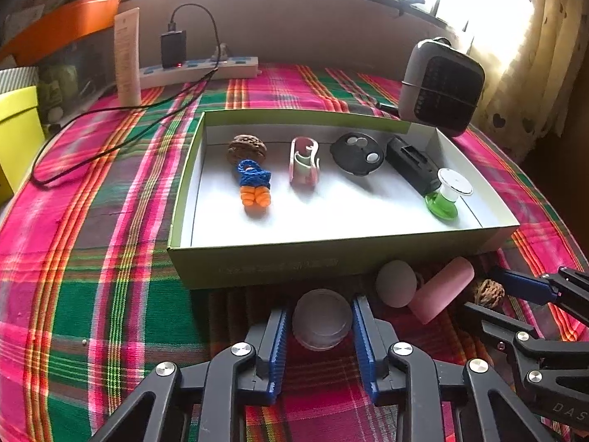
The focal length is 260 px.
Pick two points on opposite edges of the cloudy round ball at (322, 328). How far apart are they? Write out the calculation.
Actual size ≈ 3.0 cm
Endpoints: (322, 288), (322, 351)
Size in the image = 351 - 288 = 63 px
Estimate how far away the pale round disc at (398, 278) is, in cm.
13.8
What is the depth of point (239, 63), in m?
0.339
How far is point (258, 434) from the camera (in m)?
0.085
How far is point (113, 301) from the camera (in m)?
0.107
